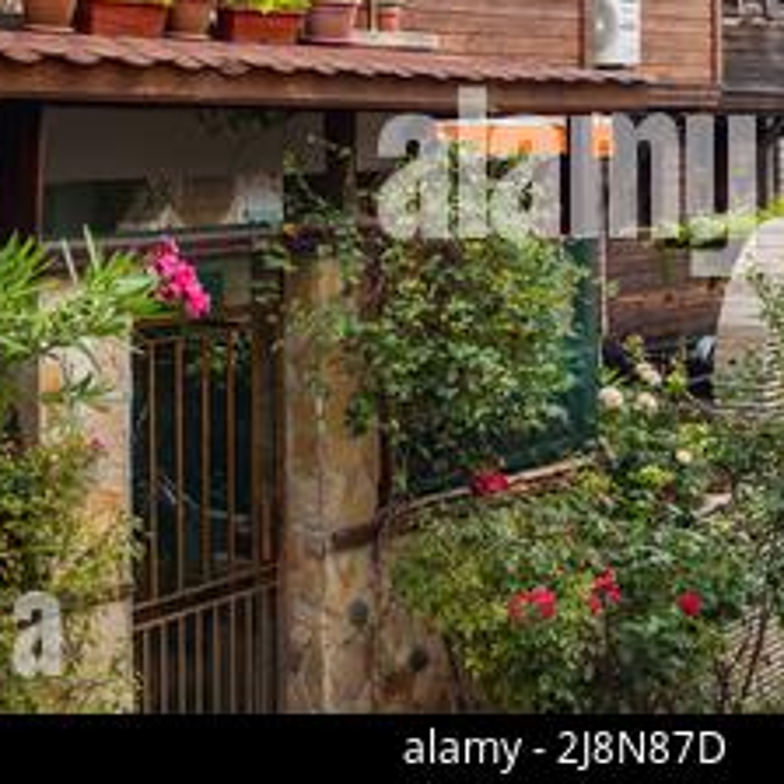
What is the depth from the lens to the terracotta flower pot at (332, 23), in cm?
928.1
